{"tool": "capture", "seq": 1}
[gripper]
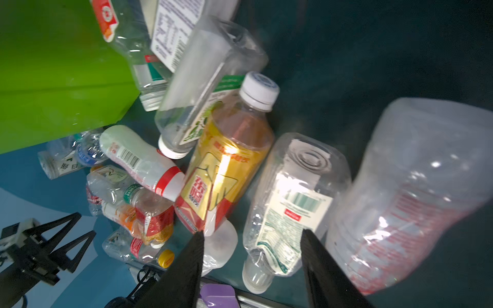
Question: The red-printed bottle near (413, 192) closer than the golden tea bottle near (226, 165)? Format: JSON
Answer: {"answer": true}

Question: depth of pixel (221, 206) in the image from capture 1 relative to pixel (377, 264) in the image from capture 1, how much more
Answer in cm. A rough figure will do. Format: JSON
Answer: {"answer_cm": 7}

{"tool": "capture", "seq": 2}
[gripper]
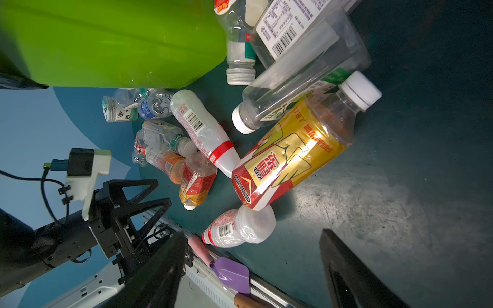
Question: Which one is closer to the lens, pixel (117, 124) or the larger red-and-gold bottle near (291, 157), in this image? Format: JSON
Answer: {"answer": "larger red-and-gold bottle near (291, 157)"}

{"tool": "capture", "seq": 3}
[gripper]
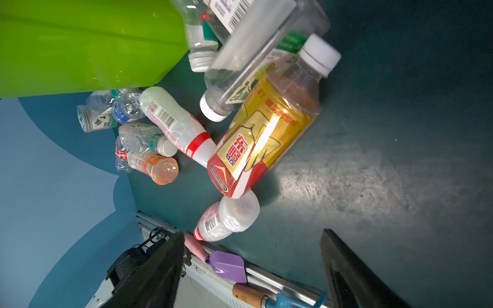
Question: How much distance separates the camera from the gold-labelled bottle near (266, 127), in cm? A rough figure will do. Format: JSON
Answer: {"answer_cm": 16}

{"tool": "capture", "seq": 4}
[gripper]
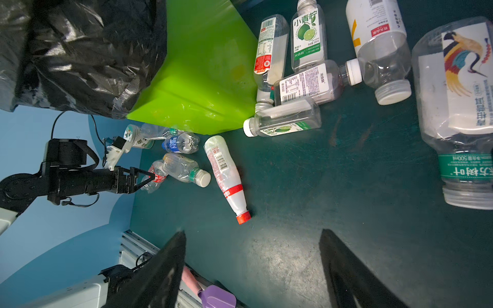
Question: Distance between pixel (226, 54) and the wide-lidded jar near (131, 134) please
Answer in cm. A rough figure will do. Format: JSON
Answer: {"answer_cm": 54}

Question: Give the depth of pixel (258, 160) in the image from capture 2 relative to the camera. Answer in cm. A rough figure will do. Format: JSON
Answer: {"answer_cm": 20}

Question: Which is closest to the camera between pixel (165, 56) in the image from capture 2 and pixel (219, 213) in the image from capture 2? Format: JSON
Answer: {"answer": "pixel (165, 56) in the image from capture 2"}

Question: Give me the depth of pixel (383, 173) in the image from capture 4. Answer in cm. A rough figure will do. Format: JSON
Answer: {"answer_cm": 27}

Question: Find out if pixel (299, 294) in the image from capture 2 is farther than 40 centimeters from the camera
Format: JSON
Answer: {"answer": false}

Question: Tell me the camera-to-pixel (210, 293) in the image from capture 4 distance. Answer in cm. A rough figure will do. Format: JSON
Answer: {"answer_cm": 41}

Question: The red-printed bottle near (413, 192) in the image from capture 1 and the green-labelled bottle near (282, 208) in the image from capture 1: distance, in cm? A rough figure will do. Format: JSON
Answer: {"answer_cm": 8}

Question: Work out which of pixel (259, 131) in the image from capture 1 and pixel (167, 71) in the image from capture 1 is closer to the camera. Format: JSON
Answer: {"answer": "pixel (259, 131) in the image from capture 1"}

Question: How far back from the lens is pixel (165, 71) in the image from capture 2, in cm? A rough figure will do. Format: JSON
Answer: {"answer_cm": 30}

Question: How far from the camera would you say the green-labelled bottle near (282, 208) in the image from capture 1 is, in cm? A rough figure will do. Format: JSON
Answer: {"answer_cm": 13}

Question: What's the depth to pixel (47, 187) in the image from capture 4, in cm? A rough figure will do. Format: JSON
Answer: {"answer_cm": 35}

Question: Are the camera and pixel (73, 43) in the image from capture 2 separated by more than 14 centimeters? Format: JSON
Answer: {"answer": true}

